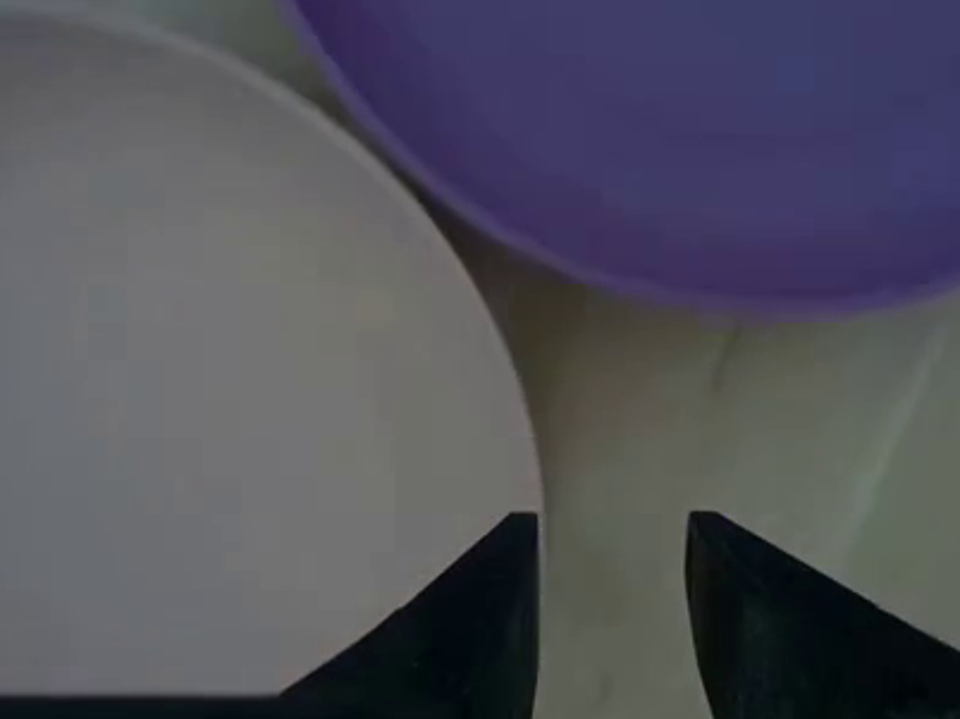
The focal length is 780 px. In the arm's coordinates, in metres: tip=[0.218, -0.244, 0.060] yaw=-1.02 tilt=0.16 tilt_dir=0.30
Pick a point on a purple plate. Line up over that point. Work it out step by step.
Purple plate: pixel (810, 123)
Spot straight below the gripper: (584, 436)
Gap right in the picture ≈ 0.046 m
Gap up in the picture ≈ 0.069 m
Picture right, in the arm's axes = (cos(yaw), sin(yaw)) = (cos(-1.02), sin(-1.02)) = (0.523, -0.852)
Picture up, in the arm's axes = (-sin(yaw), cos(yaw)) = (0.852, 0.523)
Move = gap right × picture right + gap up × picture up = 0.046 × (0.523, -0.852) + 0.069 × (0.852, 0.523) = (0.083, -0.003) m
New position = tip + move = (0.218, -0.244) + (0.083, -0.003) = (0.301, -0.247) m
Length of the move = √(0.083² + (-0.003)²) = 0.083 m
Already lined up (within 0.02 m)? 0.083 ≥ 0.02, so no
